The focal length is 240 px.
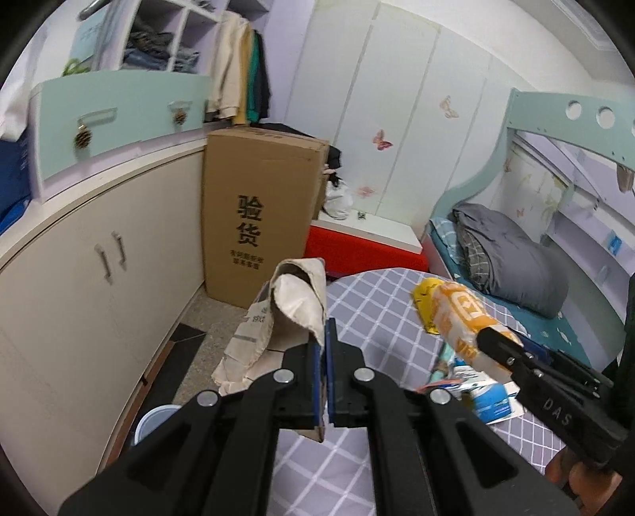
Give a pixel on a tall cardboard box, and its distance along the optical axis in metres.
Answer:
(262,214), 0.916 metres

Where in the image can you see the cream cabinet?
(99, 278)

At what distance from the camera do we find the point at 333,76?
1.13m

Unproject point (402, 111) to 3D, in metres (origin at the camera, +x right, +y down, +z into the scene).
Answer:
(0.503, -0.928, 1.204)

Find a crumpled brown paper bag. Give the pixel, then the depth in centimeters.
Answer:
[296, 302], 11.3 centimeters

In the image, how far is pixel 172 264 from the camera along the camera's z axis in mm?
829

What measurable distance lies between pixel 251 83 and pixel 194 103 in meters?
0.29

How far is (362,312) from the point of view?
14.01 inches

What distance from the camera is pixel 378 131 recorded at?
1302 millimetres

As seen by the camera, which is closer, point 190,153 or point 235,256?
point 190,153

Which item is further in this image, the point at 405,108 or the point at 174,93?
the point at 405,108

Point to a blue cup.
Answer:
(155,421)

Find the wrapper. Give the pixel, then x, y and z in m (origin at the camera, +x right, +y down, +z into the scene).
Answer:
(460,318), at (0.116, 0.043, 0.173)

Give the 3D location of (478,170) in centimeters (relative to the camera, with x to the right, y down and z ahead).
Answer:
(108.0, -64.4, 131.6)

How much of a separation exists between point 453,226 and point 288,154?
3.789 feet

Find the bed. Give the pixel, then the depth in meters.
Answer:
[516,270], 0.953 meters

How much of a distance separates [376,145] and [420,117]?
345 mm

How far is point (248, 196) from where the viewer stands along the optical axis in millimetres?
875

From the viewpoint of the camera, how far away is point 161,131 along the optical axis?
61.4 centimetres

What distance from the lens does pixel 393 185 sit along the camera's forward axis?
1.48 m

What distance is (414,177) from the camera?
56.37 inches

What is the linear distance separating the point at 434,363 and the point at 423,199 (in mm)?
1444
